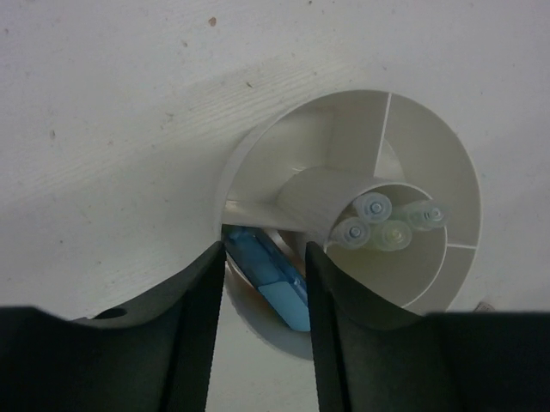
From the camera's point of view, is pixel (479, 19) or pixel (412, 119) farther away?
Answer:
pixel (479, 19)
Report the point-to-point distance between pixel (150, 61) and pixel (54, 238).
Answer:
13.7 cm
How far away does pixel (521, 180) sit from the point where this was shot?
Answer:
30.6 cm
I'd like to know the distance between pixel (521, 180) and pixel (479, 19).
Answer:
14.6 cm
